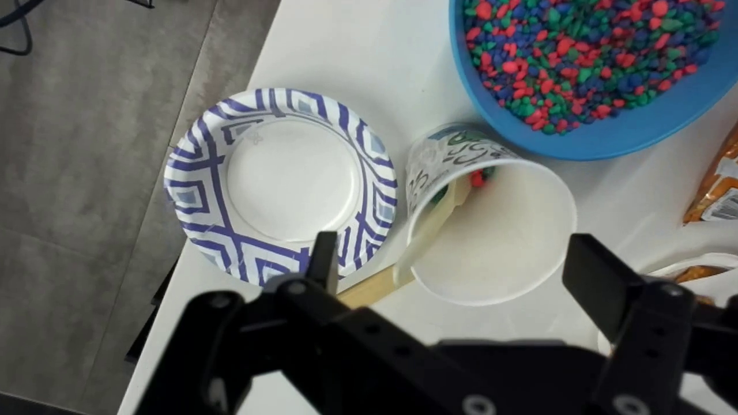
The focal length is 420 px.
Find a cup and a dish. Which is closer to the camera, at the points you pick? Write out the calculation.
Cup: pixel (507, 242), depth ≈ 26.9 cm
Dish: pixel (294, 178), depth ≈ 31.6 cm
Comparison: 26.9 < 31.6
Closer to the camera: cup
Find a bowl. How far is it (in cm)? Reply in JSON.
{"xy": [583, 146], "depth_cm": 25.9}
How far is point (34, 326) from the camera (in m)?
1.462
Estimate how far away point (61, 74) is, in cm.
110.8
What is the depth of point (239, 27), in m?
1.050
